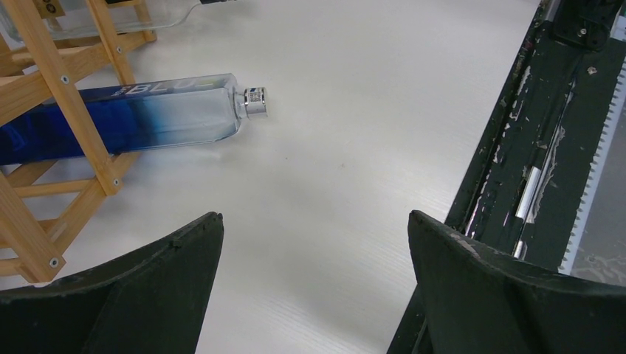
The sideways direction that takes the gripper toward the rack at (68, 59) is left.
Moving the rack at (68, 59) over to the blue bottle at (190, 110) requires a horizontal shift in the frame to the right.
